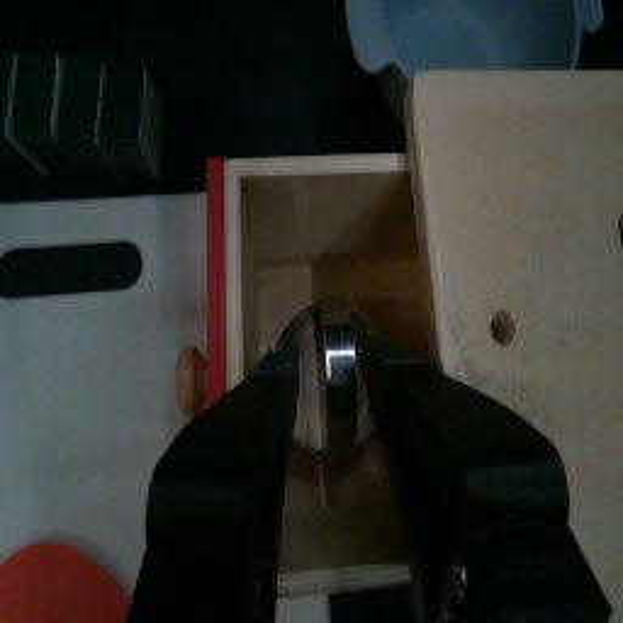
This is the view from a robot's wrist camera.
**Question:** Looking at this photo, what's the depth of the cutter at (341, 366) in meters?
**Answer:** 0.135 metres.

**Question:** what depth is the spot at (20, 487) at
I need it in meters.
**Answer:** 0.212 metres.

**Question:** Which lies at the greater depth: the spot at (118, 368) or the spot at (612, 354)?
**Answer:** The spot at (118, 368).

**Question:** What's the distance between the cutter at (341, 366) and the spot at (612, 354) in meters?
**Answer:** 0.086 metres.

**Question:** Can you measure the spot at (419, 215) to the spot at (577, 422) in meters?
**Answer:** 0.068 metres.

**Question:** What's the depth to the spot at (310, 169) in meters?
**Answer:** 0.134 metres.

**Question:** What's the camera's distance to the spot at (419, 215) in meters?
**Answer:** 0.128 metres.

